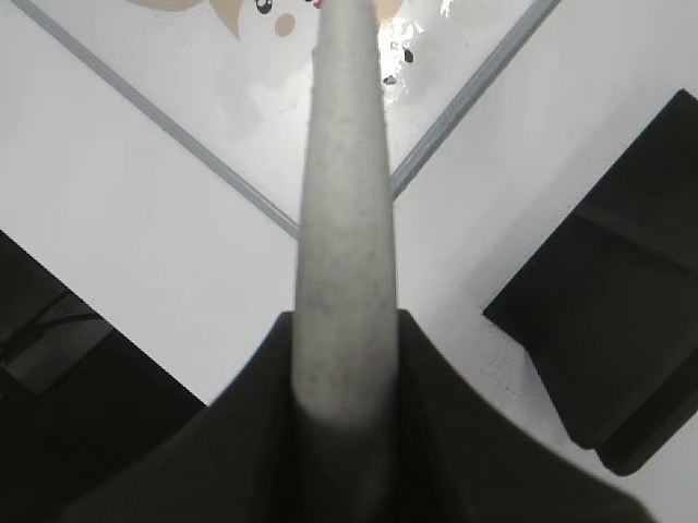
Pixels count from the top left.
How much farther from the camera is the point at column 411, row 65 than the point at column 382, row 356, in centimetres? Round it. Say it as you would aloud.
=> Twenty-one centimetres
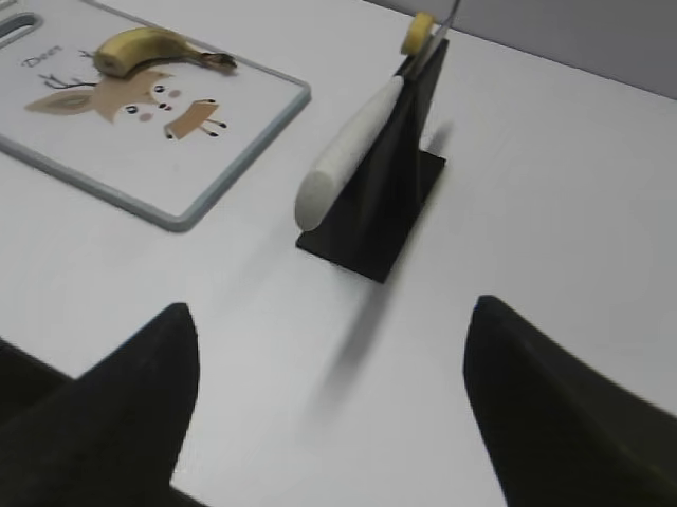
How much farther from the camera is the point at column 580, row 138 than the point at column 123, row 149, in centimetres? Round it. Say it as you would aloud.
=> Eight centimetres
